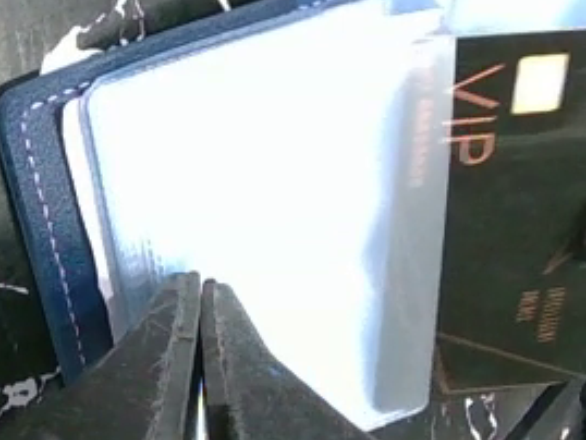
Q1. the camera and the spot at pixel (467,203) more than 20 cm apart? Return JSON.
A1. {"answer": false}

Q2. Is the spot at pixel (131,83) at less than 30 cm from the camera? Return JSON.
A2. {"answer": true}

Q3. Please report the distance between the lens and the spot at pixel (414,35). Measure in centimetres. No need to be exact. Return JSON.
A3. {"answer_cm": 16}

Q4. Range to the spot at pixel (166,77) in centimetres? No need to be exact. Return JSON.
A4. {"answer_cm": 13}

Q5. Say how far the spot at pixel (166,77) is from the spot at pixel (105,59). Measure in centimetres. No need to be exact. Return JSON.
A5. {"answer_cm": 1}

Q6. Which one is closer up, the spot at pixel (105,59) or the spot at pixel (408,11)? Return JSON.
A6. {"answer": "spot at pixel (105,59)"}

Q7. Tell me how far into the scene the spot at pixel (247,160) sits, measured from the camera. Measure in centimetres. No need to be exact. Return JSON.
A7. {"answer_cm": 15}

